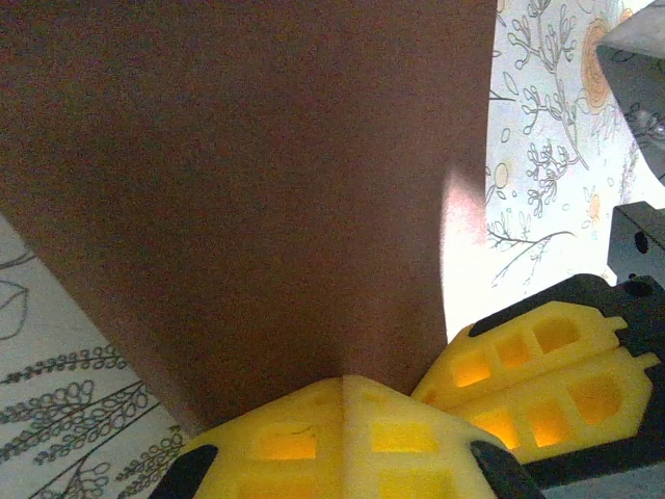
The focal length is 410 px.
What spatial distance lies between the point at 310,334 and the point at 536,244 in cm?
11.5

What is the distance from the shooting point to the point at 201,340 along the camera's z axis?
76mm

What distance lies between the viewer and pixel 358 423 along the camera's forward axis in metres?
0.070

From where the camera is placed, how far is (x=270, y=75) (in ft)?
0.258

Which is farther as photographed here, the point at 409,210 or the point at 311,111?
the point at 409,210

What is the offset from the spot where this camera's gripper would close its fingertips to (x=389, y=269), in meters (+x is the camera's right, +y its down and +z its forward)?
(0.012, -0.029, 0.013)

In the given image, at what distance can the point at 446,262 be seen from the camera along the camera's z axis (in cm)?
12.4

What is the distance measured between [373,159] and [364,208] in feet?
0.038

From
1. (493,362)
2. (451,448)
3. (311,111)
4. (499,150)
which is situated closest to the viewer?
(451,448)

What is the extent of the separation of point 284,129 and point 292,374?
0.173 ft

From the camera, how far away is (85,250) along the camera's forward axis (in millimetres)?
63

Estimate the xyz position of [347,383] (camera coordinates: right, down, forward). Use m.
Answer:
(0.002, 0.028, 0.087)

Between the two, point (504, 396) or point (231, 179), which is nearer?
point (231, 179)

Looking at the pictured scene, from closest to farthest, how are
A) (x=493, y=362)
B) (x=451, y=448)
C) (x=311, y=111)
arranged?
(x=451, y=448) < (x=311, y=111) < (x=493, y=362)

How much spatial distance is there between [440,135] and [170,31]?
0.072 m

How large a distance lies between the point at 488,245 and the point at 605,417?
65 millimetres

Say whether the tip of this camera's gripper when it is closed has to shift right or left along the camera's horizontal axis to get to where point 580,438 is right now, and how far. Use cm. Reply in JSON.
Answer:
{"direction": "right", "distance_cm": 4.8}

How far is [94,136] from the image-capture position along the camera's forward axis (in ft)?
0.202

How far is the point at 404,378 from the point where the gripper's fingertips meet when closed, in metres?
0.028

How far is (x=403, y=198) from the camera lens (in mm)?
106

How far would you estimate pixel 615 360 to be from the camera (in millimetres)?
89

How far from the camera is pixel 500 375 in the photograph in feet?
0.340

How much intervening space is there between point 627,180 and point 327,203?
22.0 cm

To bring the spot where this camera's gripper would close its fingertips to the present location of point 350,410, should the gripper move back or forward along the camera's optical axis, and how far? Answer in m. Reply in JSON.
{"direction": "back", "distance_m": 0.020}

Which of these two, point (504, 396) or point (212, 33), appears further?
point (504, 396)

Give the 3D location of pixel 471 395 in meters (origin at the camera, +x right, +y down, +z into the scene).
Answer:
(0.035, 0.038, 0.105)

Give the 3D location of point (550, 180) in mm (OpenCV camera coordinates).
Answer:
(88, -29, 165)
